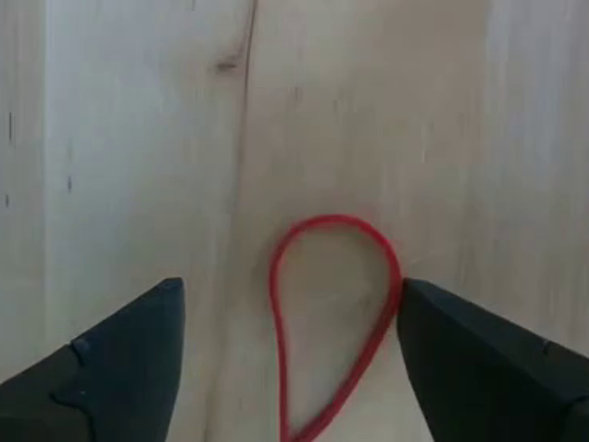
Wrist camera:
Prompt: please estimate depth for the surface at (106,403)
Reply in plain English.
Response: The camera depth at the surface at (106,403) is 2.3 in.

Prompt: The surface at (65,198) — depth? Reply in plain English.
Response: The surface at (65,198) has a depth from the camera of 4.3 in.

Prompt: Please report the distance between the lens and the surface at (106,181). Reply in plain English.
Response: Relative to the camera, the surface at (106,181) sits at a depth of 4.3 in.

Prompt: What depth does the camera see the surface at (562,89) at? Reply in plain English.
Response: Seen from the camera, the surface at (562,89) lies at a depth of 3.9 in.

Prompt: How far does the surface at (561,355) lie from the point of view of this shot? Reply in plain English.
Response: As far as I can tell, the surface at (561,355) is 3.1 in from the camera.

